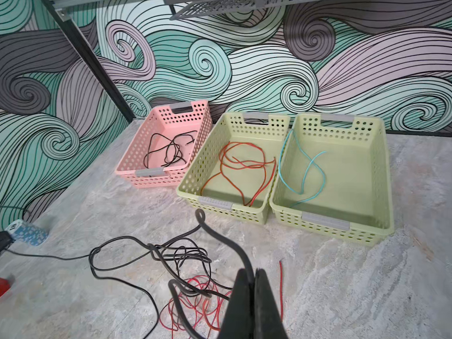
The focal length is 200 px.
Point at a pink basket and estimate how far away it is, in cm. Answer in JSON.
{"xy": [162, 122], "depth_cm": 73.9}
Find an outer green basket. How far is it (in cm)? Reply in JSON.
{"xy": [350, 211], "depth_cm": 43.1}
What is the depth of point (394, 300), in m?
0.328
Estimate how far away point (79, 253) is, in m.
0.482
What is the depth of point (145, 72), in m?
0.710
